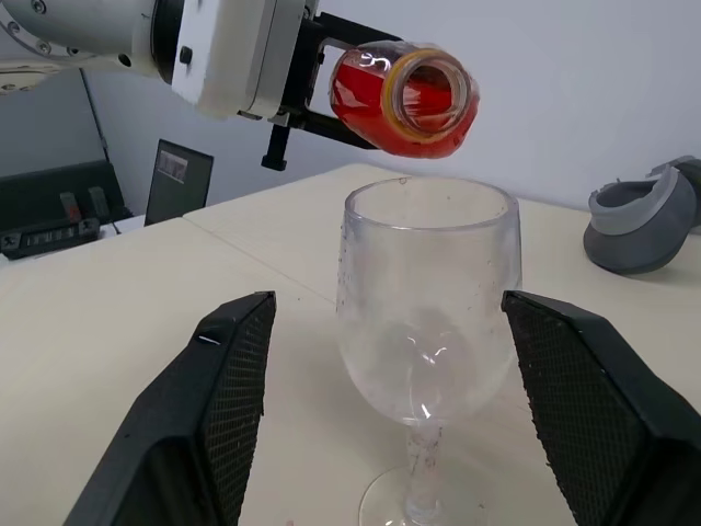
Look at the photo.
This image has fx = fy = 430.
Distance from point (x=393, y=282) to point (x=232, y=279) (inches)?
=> 15 inches
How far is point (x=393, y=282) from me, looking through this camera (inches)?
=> 6 inches
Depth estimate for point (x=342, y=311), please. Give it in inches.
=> 7 inches
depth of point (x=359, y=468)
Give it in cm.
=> 26 centimeters
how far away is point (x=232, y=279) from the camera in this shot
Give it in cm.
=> 49 centimeters
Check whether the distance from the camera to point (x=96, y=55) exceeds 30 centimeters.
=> no
